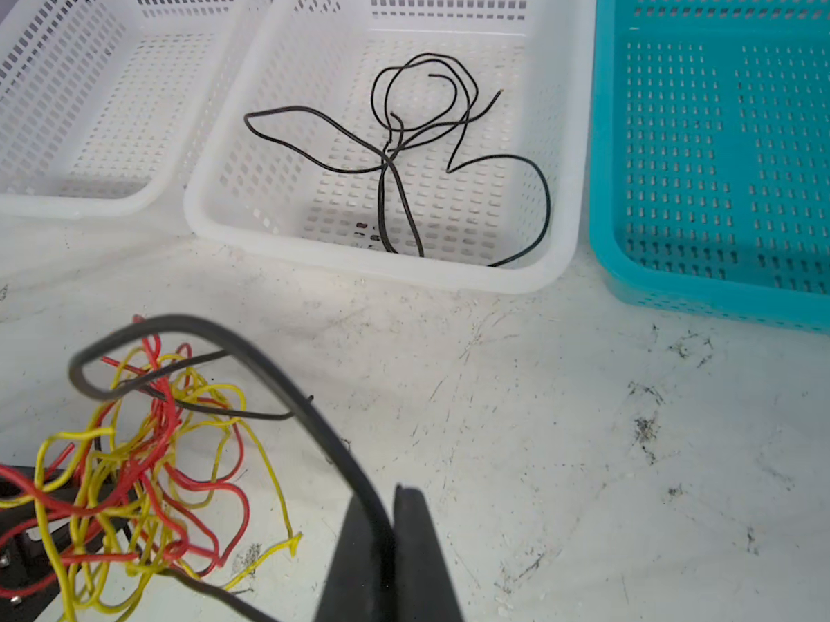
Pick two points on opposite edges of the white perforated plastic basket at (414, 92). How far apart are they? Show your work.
True size ≈ 26.4 cm
Opposite edges: (238, 77), (588, 107)
Apparent size = √((588 - 238)² + (107 - 77)²) = 351 px
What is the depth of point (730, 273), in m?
0.348
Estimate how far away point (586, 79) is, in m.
0.318
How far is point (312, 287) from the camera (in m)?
0.402
